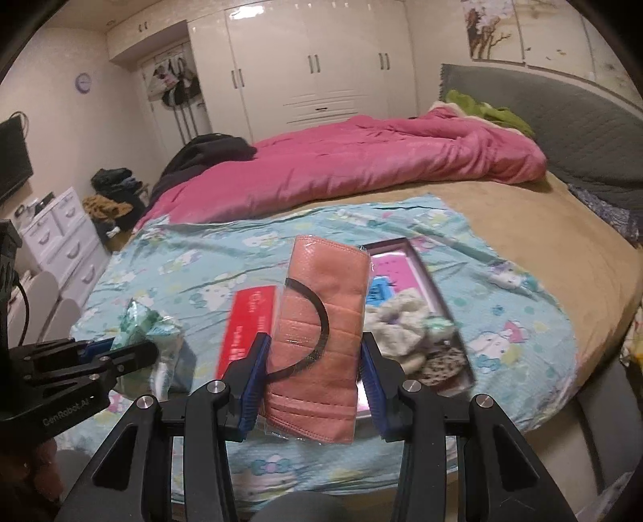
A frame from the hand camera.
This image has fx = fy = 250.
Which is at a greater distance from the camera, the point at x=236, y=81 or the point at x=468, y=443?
The point at x=236, y=81.
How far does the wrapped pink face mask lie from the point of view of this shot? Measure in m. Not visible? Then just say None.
0.098 m.
